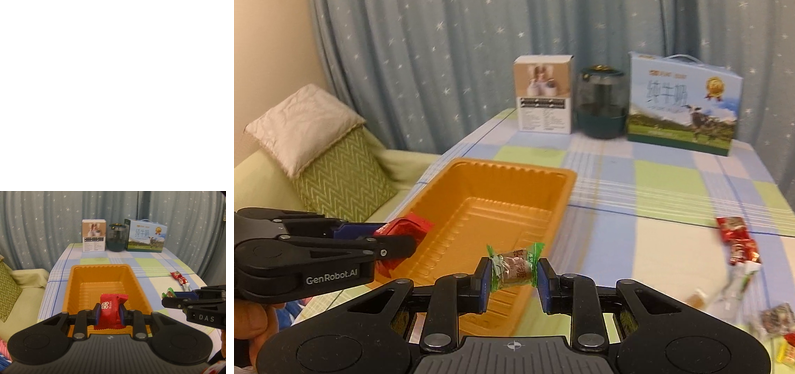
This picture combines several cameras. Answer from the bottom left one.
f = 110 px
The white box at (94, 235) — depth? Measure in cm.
about 55.0 cm

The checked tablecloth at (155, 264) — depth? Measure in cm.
about 54.8 cm

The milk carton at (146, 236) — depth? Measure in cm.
about 59.8 cm

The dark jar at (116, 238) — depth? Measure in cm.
about 57.9 cm

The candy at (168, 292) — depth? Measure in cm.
about 17.1 cm

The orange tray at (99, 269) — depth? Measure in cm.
about 37.7 cm

